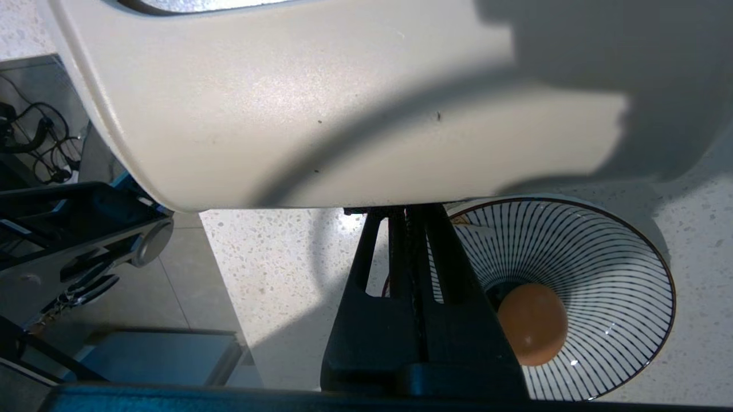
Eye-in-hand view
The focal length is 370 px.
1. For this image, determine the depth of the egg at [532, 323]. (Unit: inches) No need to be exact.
8
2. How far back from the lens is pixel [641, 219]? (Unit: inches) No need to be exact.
9
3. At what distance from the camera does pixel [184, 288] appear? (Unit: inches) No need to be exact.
64
